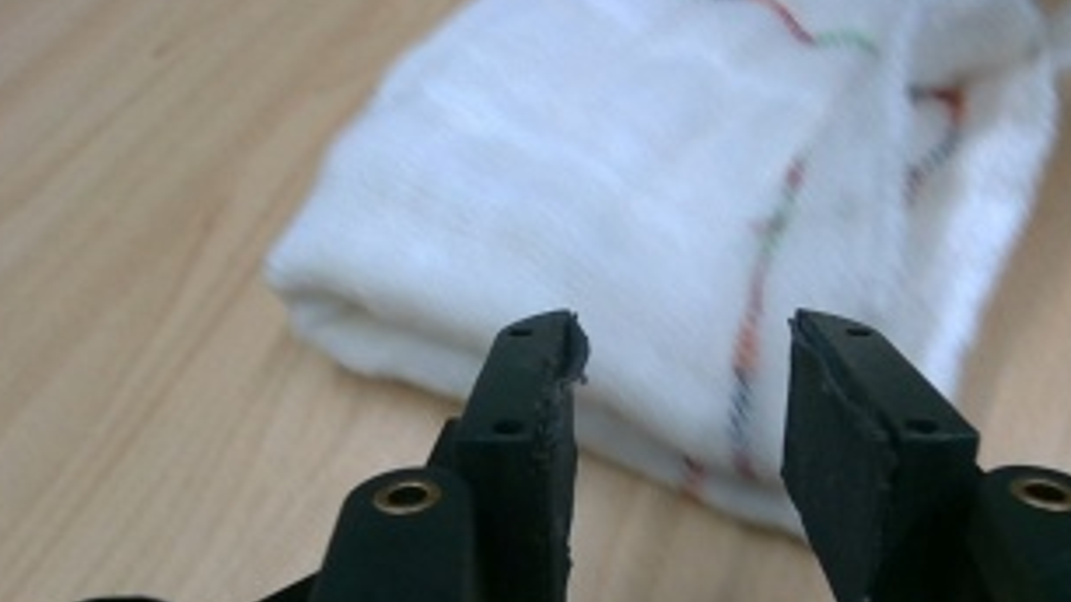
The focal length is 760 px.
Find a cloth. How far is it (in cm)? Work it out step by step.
Pixel: (673, 155)
Opposite edges: (402, 63), (988, 286)
Size in the image = sqrt((988 - 402)^2 + (286 - 63)^2) = 627 px
Real size ≈ 12.5 cm
Distance from the camera = focal length * real size / size in the image = 760 * 12.5 / 627 = 15.2 cm
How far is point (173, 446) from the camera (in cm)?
16.6
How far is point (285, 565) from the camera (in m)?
0.150
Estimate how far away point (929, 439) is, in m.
0.075
